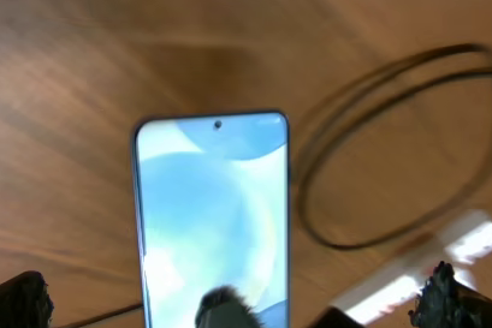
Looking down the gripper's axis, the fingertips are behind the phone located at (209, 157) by 2.9 inches.
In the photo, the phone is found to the left of the gripper.
